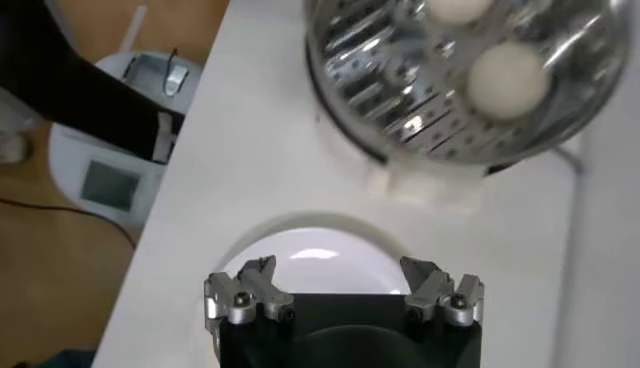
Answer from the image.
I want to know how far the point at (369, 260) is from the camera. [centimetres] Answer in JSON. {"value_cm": 44.6}
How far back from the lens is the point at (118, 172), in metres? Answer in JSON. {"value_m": 1.008}
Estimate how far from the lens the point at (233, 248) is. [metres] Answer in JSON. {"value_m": 0.463}
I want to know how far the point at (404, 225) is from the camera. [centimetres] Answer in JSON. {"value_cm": 47.2}
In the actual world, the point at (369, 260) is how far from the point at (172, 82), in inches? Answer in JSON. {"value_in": 39.2}
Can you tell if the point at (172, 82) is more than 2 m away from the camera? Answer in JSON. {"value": false}
